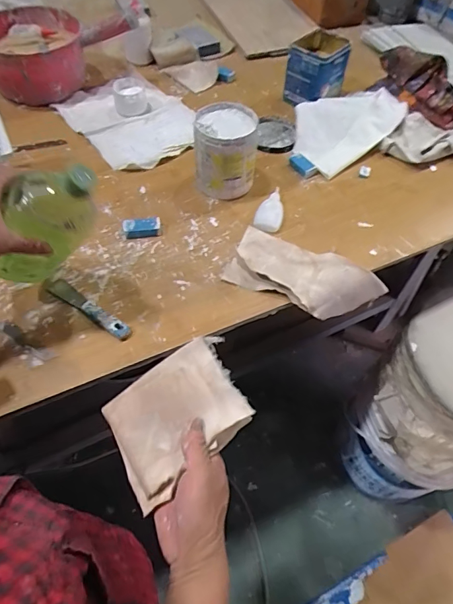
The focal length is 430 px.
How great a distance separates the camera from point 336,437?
1.236m

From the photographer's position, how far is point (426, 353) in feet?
2.400

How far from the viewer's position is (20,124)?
785 mm

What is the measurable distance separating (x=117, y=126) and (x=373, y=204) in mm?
482

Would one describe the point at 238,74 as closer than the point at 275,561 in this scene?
Yes

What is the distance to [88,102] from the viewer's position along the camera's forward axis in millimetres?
798

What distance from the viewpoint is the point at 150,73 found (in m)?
0.878

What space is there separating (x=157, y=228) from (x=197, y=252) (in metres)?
0.071

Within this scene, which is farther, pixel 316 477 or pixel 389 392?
pixel 316 477

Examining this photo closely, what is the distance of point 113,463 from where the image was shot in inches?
44.55

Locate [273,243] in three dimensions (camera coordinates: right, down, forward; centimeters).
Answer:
(7.1, -8.9, 64.0)

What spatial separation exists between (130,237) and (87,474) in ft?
2.448

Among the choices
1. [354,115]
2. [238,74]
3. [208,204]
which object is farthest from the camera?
[238,74]

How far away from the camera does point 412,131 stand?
800 millimetres

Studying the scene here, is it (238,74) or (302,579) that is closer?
(238,74)

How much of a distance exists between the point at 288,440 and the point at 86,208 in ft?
3.314

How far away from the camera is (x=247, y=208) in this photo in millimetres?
687

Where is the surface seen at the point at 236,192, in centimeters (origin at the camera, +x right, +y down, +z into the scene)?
(1.6, -18.1, 69.7)

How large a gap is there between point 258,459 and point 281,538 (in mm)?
197

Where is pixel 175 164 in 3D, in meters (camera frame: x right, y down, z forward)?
(-0.088, -0.238, 0.725)

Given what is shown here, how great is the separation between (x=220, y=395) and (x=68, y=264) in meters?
0.334

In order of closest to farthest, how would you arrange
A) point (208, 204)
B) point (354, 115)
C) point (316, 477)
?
1. point (208, 204)
2. point (354, 115)
3. point (316, 477)

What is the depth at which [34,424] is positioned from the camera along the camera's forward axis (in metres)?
0.931
